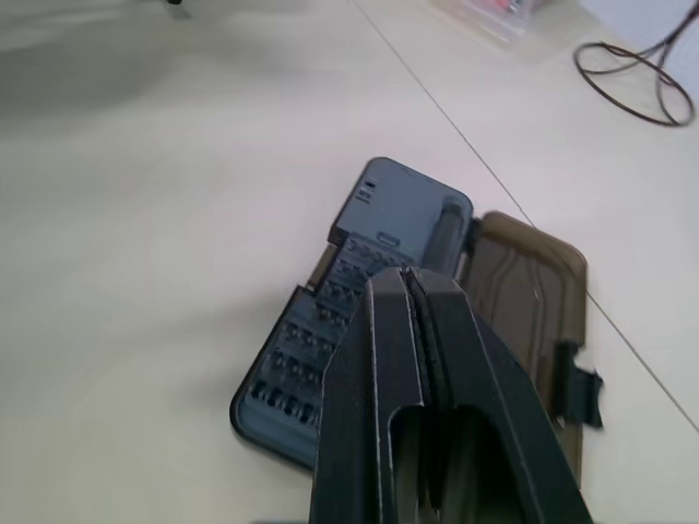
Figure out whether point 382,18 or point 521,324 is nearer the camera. Point 521,324.
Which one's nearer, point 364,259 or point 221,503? Point 221,503.
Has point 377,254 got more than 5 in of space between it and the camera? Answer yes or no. Yes.
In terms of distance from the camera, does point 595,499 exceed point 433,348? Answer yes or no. Yes.
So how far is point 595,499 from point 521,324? ~3.9 in.
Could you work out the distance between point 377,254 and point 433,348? ~7.4 in.
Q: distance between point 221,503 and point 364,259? ~5.5 in.
